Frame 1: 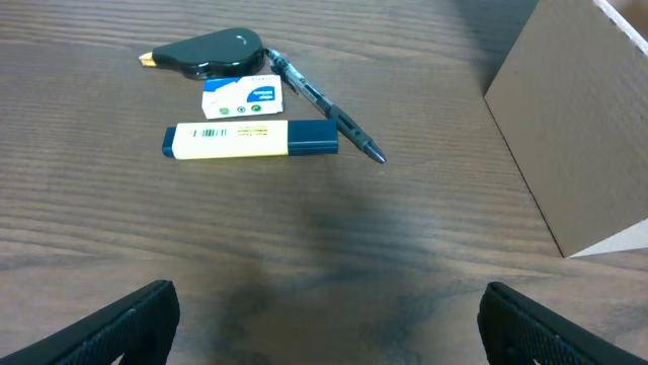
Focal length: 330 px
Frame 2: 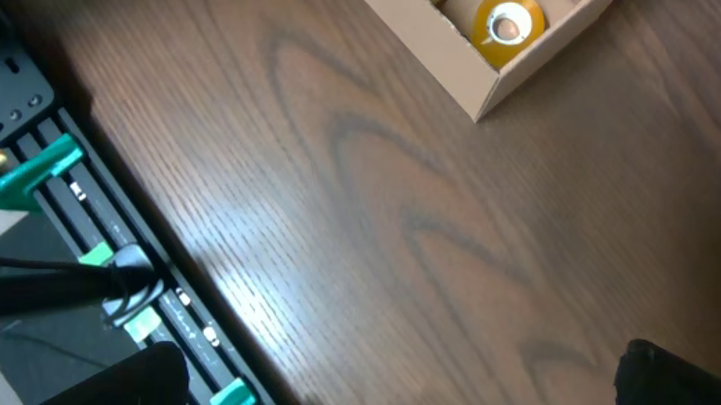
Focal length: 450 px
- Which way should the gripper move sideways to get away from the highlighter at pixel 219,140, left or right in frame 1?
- right
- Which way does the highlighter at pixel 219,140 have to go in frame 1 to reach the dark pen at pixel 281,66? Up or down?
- up
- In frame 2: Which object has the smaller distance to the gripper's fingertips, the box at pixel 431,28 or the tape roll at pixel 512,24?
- the box
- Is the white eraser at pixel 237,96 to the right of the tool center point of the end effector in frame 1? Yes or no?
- no
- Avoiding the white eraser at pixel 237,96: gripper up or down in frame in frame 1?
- down
